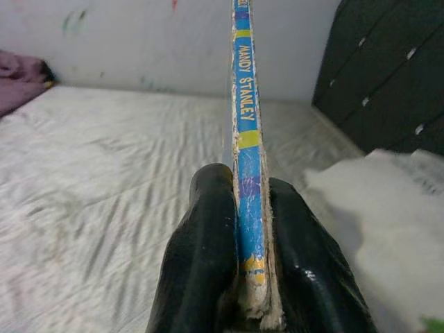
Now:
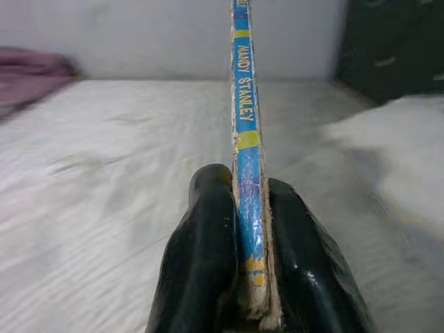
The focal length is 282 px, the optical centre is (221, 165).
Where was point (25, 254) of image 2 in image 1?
out of view
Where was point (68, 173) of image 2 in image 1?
[45, 217]
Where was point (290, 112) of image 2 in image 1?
[272, 143]
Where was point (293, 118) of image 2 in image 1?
[275, 153]
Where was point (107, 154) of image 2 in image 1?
[86, 192]
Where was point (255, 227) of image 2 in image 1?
moved
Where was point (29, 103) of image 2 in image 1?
[0, 117]
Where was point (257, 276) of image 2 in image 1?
moved
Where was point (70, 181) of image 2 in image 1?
[47, 228]
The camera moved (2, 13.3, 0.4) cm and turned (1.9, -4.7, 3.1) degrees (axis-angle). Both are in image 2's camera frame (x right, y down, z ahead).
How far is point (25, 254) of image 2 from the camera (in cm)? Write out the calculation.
In image 1: out of view, so can't triangulate
Depth by eye ~ 42.7 cm
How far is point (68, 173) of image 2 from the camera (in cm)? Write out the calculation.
In image 1: (45, 217)
Lens distortion: small
Without the rotation = (45, 217) rotated by (-1.9, 4.7, -3.1) degrees = (78, 233)
Disparity in y = 233 - 173 = 60 px
Pixels from centre = 233 - 165 = 68 px
Depth = (focal length * move down - pixels from centre * move ahead) / disparity = (282 * 13.3 - 68 * 0.4) / 60 = (3750.6 - 27.2) / 60 = 3723.4 / 60 = 62.1 cm
